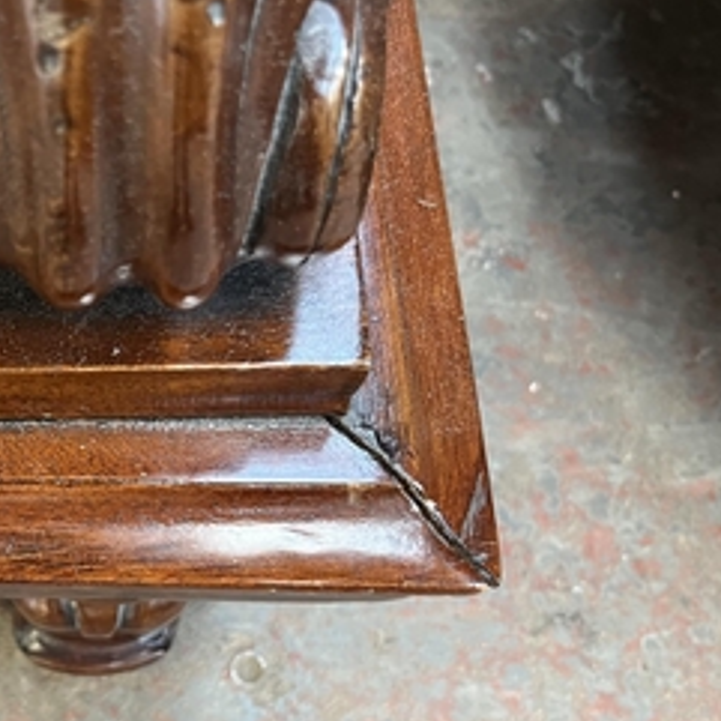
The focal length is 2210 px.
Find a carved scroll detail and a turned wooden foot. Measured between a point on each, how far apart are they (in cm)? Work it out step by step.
Carved scroll detail: at (133, 82), depth ≈ 35.9 cm
Turned wooden foot: at (94, 632), depth ≈ 58.9 cm
Gap across the image ≈ 10.7 cm
Depth gap = 58.9 − 35.9 = 23.0 cm
Straight-line distance = √(gap across the image² + depth gap²) = √(10.7² + 23.0²) = 25.4 cm
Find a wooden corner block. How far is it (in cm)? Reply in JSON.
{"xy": [160, 462], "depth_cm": 44.8}
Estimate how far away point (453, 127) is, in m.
0.71
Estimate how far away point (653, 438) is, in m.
0.67
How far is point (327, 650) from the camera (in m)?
0.66
